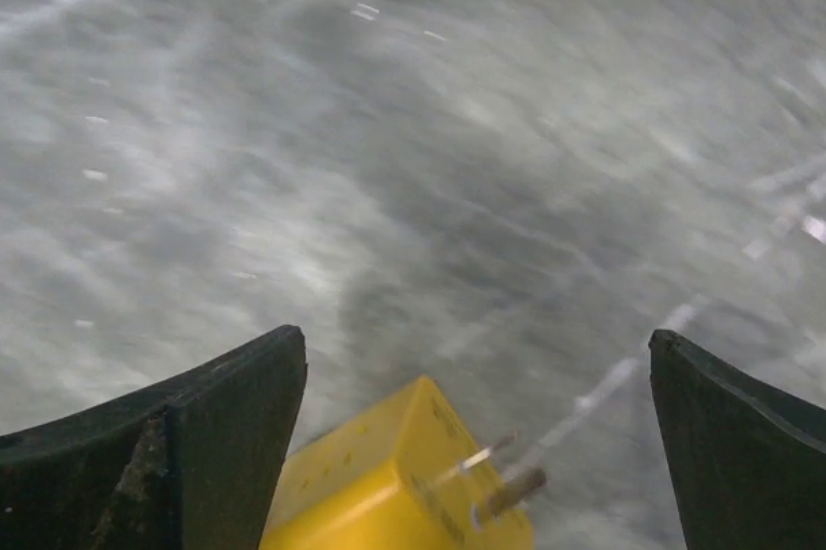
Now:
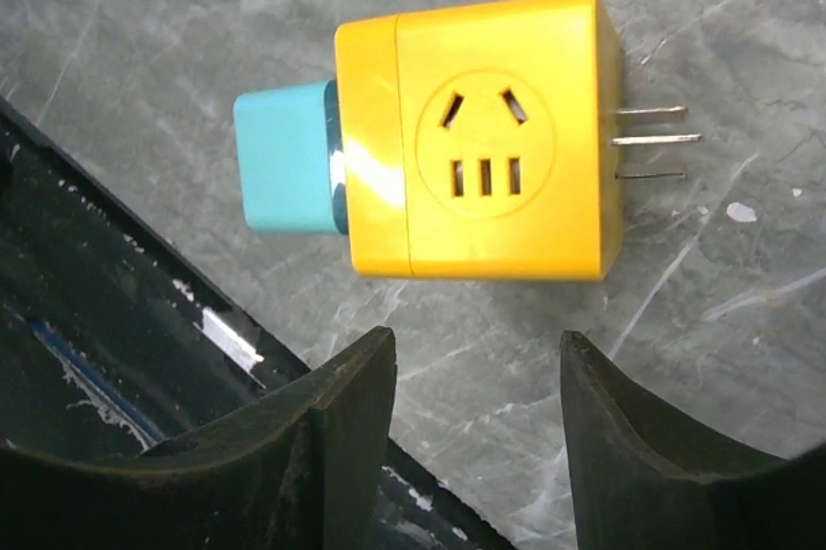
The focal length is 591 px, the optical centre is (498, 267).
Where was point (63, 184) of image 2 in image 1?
out of view
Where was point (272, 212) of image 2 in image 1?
out of view
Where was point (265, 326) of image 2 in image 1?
out of view
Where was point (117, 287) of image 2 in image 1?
out of view
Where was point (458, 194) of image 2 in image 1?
out of view
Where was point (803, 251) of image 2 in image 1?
out of view
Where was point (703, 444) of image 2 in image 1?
on the gripper
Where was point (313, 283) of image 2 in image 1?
out of view
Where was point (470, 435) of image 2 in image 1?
out of view
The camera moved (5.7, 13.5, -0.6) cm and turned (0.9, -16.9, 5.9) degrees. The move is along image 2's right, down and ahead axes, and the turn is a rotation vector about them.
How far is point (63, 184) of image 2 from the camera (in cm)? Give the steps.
In image 1: out of view, so can't triangulate
Depth ~ 23.2 cm
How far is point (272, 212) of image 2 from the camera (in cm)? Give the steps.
In image 1: out of view, so can't triangulate
Depth ~ 16.4 cm
